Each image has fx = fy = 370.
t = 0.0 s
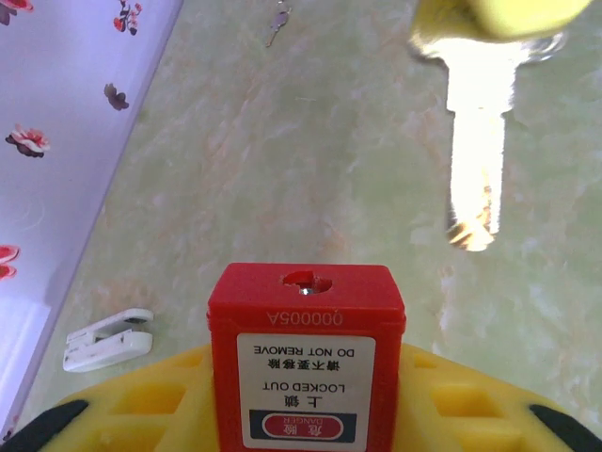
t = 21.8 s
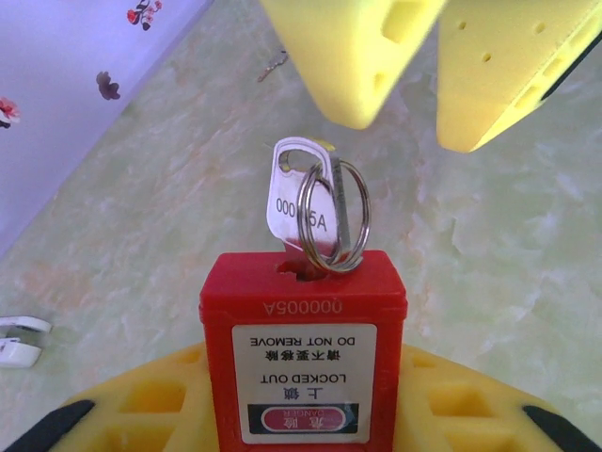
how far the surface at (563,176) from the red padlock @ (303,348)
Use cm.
24.2 cm
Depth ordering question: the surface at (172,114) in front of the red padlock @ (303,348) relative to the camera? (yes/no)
No.
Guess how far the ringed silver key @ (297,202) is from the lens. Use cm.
Roughly 6.9 cm from the viewpoint.
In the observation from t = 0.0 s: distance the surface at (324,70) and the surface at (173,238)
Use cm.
It comes to 23.8 cm.
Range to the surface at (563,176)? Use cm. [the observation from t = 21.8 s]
Maybe 23.4 cm.
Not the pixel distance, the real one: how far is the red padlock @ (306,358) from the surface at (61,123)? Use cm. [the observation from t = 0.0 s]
I'd say 56.1 cm.
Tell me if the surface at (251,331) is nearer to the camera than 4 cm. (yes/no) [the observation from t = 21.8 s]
No.
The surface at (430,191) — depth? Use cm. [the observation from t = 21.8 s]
Depth: 26.6 cm.
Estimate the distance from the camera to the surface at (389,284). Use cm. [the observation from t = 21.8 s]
Its depth is about 6.9 cm.
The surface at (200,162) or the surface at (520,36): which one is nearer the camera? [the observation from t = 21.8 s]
Closer: the surface at (520,36)
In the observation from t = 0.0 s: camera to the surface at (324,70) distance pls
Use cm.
38.1 cm, roughly.
